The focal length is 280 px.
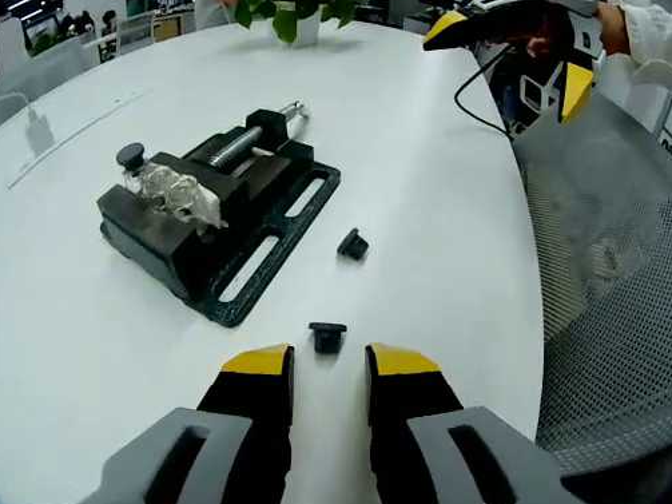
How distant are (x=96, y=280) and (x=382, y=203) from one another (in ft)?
0.723

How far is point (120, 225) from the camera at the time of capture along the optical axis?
12.0cm

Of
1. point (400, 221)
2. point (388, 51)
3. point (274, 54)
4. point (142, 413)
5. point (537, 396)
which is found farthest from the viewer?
point (388, 51)

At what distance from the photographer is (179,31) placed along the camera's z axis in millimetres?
2800

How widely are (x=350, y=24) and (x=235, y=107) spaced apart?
1.252 metres

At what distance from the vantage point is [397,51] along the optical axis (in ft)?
2.280

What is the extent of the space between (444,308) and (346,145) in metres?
0.186

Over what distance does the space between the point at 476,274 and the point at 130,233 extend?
21.9 centimetres

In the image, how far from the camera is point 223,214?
0.145m

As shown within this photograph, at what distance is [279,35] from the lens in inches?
20.31

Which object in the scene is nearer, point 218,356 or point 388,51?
point 218,356

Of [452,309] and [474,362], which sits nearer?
[474,362]

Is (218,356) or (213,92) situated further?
(213,92)

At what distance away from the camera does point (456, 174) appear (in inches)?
10.40

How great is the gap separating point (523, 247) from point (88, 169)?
1.427 feet

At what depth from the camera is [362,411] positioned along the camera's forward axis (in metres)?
0.122

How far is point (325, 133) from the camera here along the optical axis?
281 mm

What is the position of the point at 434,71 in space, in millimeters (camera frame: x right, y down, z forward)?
(264, -459, 590)

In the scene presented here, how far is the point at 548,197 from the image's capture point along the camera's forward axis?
9.78 inches

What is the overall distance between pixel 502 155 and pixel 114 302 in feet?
1.436

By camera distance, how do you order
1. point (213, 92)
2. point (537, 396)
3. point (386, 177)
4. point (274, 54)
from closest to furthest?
point (537, 396) → point (386, 177) → point (213, 92) → point (274, 54)

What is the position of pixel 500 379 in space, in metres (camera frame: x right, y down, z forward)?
(0.098, 0.078, 0.136)

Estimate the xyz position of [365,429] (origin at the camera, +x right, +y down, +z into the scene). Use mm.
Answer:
(15, 86, 116)
